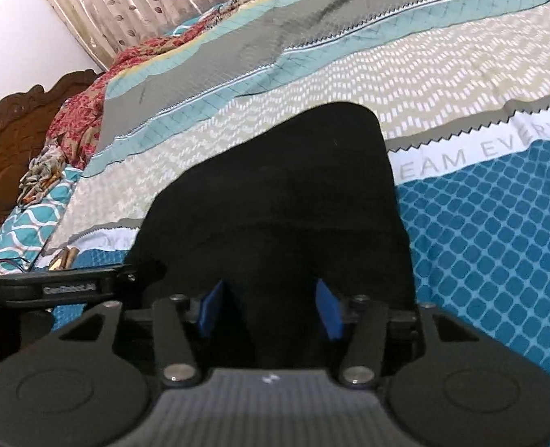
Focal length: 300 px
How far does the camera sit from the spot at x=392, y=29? 39.9 centimetres.
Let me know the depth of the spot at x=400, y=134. 23.6 centimetres.
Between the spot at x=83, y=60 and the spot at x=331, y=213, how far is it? 173.9 centimetres.
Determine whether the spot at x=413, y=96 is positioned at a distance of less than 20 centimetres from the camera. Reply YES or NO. NO.
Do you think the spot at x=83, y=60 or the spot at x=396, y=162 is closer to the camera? The spot at x=396, y=162.
